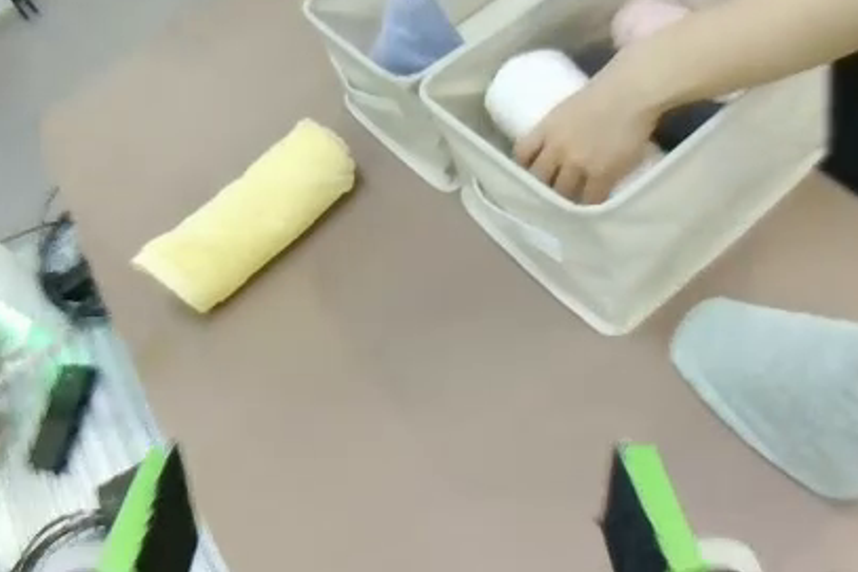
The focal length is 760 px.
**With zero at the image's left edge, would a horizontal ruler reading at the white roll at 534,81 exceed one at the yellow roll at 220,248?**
yes

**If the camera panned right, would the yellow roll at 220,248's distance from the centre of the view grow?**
yes

